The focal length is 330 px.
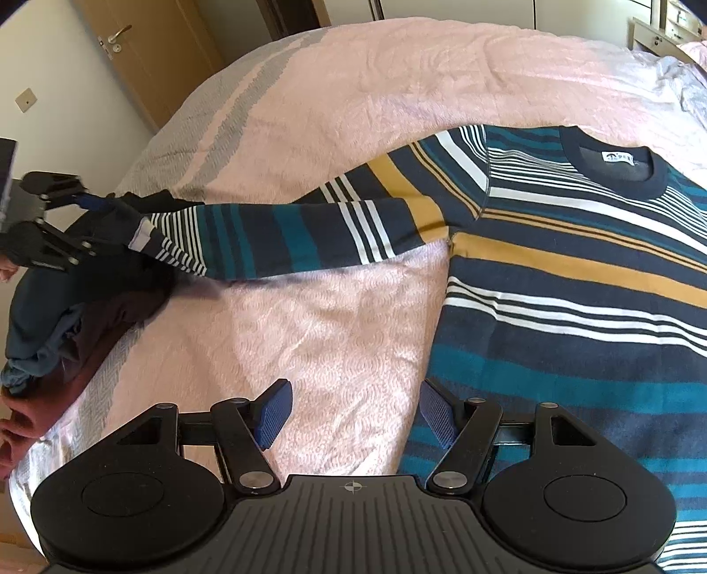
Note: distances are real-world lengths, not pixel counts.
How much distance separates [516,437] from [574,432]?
1.7 centimetres

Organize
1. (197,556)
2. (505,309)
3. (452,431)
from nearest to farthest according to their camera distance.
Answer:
(197,556) < (452,431) < (505,309)

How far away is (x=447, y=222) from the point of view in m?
0.29

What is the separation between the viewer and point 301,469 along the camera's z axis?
216 mm

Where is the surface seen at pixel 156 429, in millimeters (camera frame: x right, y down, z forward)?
(-55, 36, 72)

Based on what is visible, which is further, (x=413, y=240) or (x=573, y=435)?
(x=413, y=240)

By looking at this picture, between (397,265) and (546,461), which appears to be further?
(397,265)

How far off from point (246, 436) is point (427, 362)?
7.36 inches

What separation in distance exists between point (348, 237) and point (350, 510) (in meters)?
0.26

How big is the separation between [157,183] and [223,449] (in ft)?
1.58

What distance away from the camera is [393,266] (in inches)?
11.50

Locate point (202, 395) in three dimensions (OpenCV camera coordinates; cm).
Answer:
(-13.9, 8.6, 26.2)

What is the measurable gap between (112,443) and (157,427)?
0.055ft

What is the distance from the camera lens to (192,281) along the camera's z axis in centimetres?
31.9

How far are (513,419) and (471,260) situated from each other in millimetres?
211

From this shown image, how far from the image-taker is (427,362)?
0.24m

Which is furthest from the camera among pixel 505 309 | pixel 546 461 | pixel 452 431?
pixel 505 309

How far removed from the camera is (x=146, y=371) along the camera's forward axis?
11.24 inches

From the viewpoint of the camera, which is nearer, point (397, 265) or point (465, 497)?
point (465, 497)

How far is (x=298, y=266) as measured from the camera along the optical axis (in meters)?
0.29

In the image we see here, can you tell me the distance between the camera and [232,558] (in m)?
0.03

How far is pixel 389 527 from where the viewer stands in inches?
1.74

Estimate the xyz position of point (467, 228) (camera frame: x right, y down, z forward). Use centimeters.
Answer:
(10.2, -6.6, 28.8)
